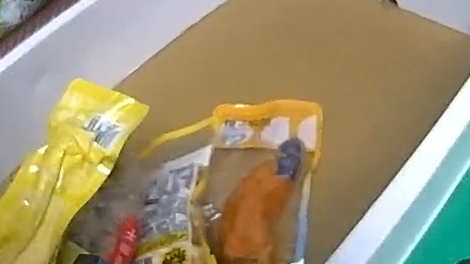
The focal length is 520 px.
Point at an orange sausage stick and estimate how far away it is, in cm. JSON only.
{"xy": [260, 196], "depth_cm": 36.3}
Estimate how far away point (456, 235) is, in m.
0.344
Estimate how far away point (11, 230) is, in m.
0.245
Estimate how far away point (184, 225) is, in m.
0.315
